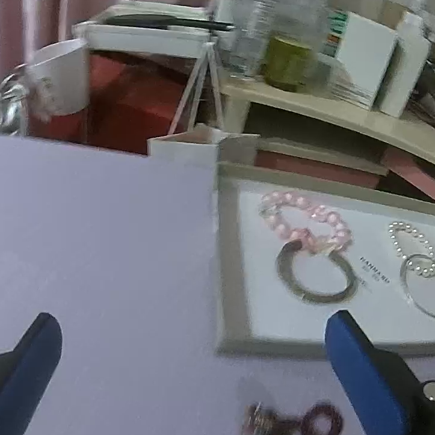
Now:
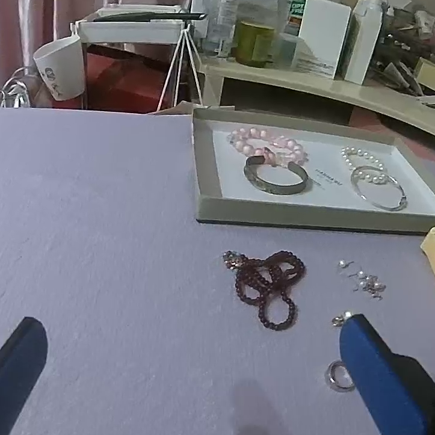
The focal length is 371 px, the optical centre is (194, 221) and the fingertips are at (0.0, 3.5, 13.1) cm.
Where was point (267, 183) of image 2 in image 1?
[307, 292]
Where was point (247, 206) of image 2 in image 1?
[284, 343]
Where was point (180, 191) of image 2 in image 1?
[197, 290]
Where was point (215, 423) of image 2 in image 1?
out of view
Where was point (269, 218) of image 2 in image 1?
[308, 353]
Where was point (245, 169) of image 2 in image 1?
[279, 262]
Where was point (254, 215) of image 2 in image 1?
[288, 348]
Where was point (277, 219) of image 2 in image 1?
[315, 349]
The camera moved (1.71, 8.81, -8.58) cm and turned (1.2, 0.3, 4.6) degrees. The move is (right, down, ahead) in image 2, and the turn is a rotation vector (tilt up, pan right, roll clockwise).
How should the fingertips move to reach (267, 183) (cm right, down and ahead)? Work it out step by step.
Match in image 1: (307, 292)
Lens distortion: small
Without the rotation = (307, 292) rotated by (-1.2, -0.3, -4.6) degrees = (311, 291)
Parallax in y = 291 − 183 = 108 px
Pixels from centre = 291 − 221 = 70 px
Depth = (focal length × move down − pixels from centre × move ahead) / parallax = (371 × 8.81 − 70 × (-8.58)) / 108 = (3268.51 − (-600.6)) / 108 = 3869.11 / 108 = 35.8 cm
Right of the camera = (x − centre x) × depth / focal length = (267 − 194) × 35.8 / 371 = 7.0 cm
Down from the camera = (y − centre y) × depth / focal length = (183 − 221) × 35.8 / 371 = -3.7 cm
Offset = (right, down, depth) − fingertips = (7.0, -3.7, 35.8) − (0.0, 3.5, 13.1) = (7.0, -7.2, 22.7) cm
Between the fingers? no
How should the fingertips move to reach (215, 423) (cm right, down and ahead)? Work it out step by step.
Match in image 1: out of view, so can't triangulate
Depth ≈ 18.2 cm
Right of the camera ≈ 1.1 cm
Down from the camera ≈ 11.1 cm
Offset = (right, down, depth) − fingertips = (1.1, 11.1, 18.2) − (0.0, 3.5, 13.1) = (1.1, 7.6, 5.1) cm
Between the fingers? no
